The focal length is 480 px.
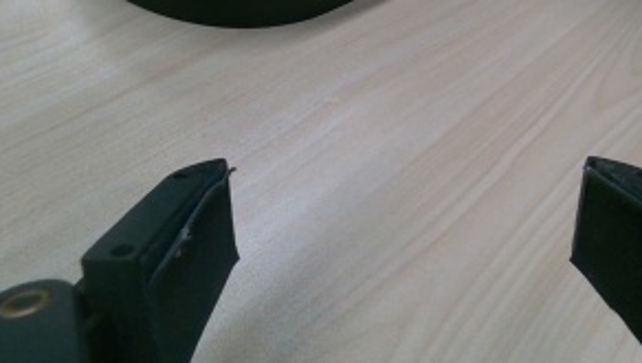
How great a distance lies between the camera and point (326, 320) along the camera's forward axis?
14.5cm

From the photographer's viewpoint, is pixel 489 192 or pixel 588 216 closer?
pixel 588 216

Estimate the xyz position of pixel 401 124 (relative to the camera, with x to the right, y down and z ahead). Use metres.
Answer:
(0.032, -0.023, 0.185)

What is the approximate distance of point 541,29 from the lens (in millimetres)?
230

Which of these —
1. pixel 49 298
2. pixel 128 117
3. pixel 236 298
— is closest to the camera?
pixel 49 298

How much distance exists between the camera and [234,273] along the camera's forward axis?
5.79 inches

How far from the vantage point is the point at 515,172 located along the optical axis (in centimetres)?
18.3

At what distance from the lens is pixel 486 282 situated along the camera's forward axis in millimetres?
159

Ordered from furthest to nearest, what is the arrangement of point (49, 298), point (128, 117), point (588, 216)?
point (128, 117) > point (588, 216) > point (49, 298)

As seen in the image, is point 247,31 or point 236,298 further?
point 247,31

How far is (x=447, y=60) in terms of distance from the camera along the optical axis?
20.7 centimetres

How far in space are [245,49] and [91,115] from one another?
6.1 cm

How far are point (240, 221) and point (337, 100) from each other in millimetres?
62

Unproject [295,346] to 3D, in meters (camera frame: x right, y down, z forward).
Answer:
(-0.007, 0.047, 0.140)

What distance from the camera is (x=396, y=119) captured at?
0.608 ft

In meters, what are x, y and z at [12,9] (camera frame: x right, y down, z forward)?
(-0.113, -0.063, 0.179)

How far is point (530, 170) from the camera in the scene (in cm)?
18.5

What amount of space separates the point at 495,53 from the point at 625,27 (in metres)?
0.094

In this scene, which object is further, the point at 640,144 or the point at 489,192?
the point at 640,144

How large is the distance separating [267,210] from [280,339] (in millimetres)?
41

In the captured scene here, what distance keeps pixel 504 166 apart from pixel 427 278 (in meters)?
0.060

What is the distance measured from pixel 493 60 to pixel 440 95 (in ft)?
0.127

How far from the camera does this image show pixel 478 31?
220 mm
